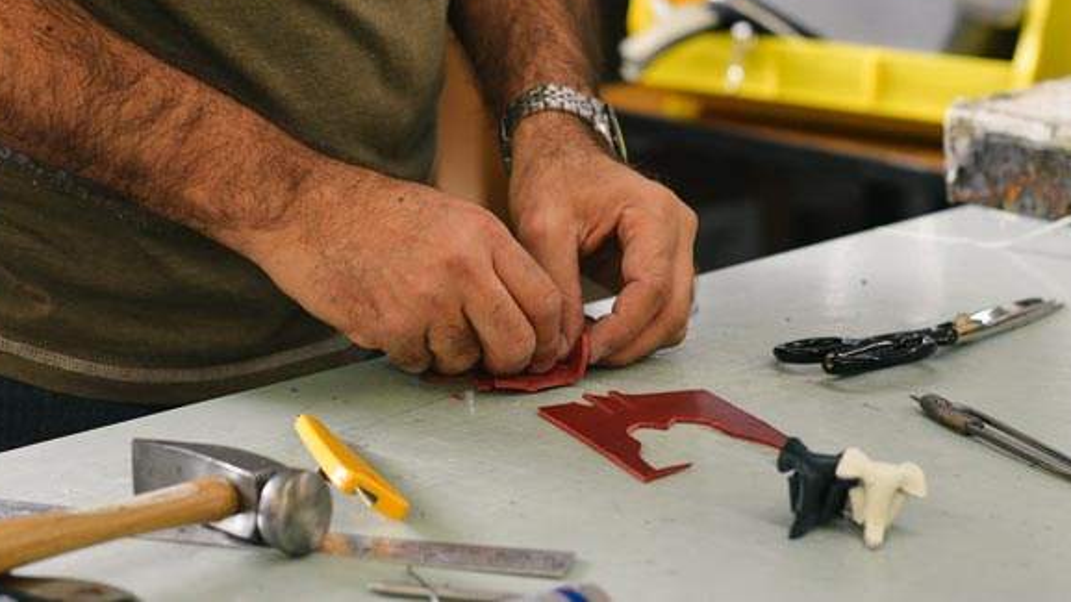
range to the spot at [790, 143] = 2.33 metres
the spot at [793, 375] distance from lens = 1.50 metres
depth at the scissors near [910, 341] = 1.51 metres
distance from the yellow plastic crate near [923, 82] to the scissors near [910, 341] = 0.76 metres
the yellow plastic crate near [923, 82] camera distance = 2.25 metres
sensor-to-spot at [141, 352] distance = 1.57 metres
